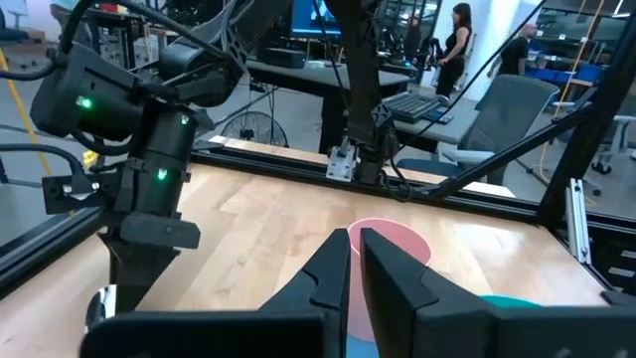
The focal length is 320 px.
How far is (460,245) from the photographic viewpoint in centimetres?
53.7

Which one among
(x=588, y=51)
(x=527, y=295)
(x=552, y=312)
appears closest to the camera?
(x=552, y=312)

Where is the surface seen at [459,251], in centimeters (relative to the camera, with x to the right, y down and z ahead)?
(22.6, 11.2, 52.1)

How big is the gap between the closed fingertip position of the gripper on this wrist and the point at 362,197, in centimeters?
53.2

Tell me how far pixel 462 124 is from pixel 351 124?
0.633 meters

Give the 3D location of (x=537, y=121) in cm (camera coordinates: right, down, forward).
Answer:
(98.1, -27.3, 144.4)

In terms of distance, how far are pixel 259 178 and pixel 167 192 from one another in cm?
35.4

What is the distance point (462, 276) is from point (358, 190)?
0.259m

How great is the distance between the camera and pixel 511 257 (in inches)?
20.71

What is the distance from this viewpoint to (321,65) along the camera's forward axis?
1.218m

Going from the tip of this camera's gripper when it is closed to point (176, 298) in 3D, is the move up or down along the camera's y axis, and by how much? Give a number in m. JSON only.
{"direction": "down", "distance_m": 0.107}

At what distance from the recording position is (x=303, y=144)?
252.6cm

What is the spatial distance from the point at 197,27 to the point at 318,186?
0.384 meters

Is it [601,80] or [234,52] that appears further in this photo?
[601,80]

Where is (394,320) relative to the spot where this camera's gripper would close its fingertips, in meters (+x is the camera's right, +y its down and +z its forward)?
(0.006, 0.012, -0.039)

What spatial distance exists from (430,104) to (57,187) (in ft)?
3.735

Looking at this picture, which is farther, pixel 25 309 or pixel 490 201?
pixel 490 201

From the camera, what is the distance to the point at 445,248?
521 mm

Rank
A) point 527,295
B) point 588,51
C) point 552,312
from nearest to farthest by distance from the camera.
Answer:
point 552,312, point 527,295, point 588,51

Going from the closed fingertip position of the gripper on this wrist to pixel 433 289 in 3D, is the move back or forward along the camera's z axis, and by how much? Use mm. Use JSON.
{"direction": "back", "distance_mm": 45}

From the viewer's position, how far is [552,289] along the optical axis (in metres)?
0.464

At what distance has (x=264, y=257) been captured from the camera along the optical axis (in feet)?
1.428

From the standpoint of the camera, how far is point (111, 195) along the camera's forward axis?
280 millimetres

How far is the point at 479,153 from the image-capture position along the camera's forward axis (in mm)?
1462

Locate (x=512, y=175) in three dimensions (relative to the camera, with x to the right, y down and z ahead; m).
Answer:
(1.745, -0.061, 2.909)

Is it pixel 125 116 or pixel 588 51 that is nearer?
pixel 125 116

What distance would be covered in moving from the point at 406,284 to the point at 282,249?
404 millimetres
